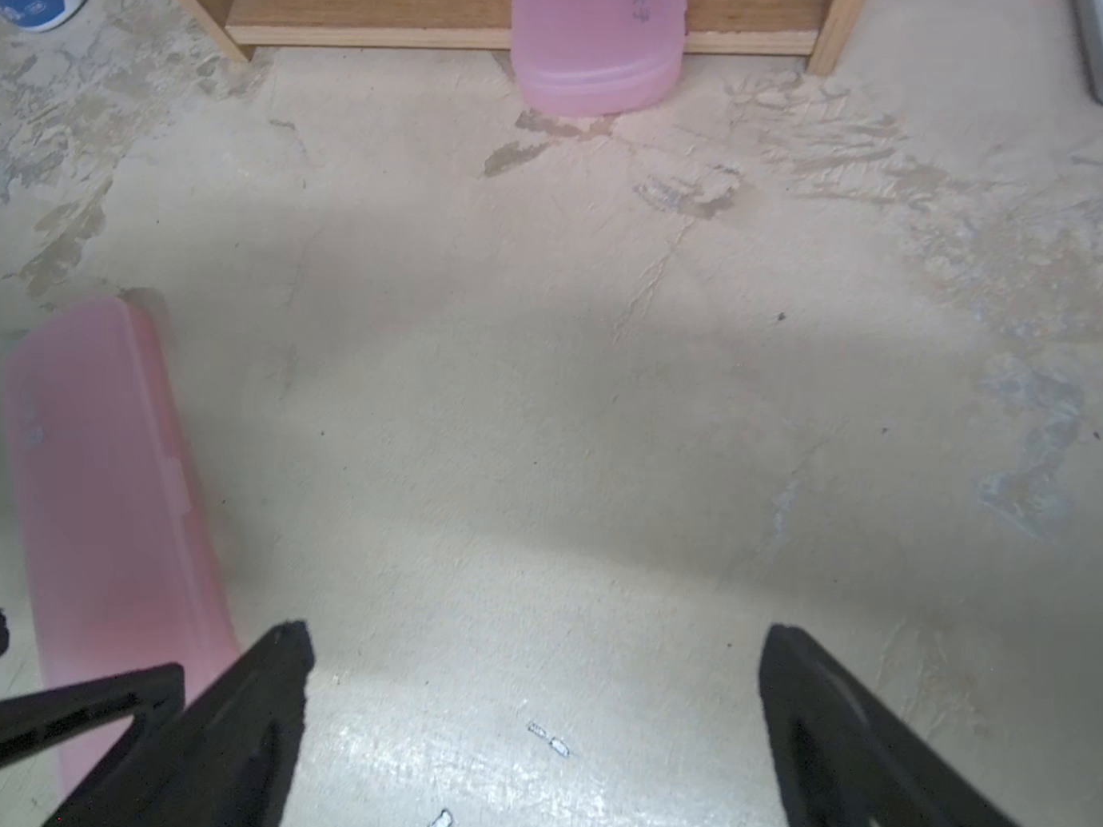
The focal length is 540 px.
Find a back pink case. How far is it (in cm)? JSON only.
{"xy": [129, 607], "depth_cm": 22.7}
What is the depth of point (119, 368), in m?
0.262
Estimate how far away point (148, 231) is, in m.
0.302
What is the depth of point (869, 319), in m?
0.221
